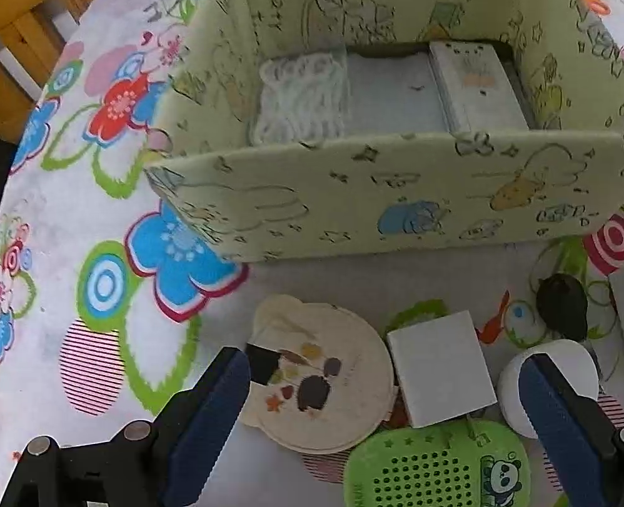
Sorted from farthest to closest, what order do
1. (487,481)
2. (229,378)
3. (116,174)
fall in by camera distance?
(116,174) → (487,481) → (229,378)

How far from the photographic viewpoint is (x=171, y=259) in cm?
22.1

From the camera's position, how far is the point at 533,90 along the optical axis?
0.622ft

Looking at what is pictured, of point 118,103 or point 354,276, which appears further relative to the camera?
point 118,103

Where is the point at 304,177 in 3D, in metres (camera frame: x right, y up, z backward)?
(-0.003, 0.024, -0.123)

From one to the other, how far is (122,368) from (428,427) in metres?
0.174

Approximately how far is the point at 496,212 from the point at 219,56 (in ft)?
0.490

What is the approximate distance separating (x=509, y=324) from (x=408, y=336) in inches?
2.41

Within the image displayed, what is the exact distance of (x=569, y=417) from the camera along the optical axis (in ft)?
0.229

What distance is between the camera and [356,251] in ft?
0.621

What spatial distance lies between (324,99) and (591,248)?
0.183m

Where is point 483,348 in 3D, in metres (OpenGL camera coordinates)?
(0.087, -0.050, -0.179)

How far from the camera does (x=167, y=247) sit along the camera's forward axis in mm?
224

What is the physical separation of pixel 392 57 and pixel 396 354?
0.656 ft

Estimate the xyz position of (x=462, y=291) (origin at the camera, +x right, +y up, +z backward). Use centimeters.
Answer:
(7.9, -2.0, -19.0)

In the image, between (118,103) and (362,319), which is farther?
(118,103)

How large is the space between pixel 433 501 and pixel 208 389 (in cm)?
13.1

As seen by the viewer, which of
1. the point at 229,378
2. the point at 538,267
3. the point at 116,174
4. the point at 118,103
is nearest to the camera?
the point at 229,378

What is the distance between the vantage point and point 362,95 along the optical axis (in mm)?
232

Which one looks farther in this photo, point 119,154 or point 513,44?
point 119,154

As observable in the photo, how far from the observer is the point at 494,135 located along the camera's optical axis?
0.343 feet

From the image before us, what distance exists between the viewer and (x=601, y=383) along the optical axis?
159mm

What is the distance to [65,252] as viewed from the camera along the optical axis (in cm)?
23.7
